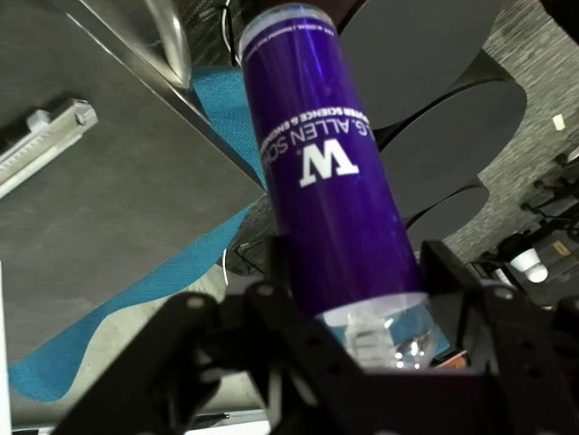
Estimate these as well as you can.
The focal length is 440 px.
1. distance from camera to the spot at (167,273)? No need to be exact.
125 centimetres
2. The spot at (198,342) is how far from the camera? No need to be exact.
11 centimetres
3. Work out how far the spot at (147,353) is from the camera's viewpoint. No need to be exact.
10 centimetres
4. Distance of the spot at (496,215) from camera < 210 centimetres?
No
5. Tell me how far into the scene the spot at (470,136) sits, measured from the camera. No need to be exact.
166 centimetres
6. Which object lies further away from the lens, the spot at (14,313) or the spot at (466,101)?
The spot at (466,101)
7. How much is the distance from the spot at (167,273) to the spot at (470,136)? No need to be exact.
119 centimetres
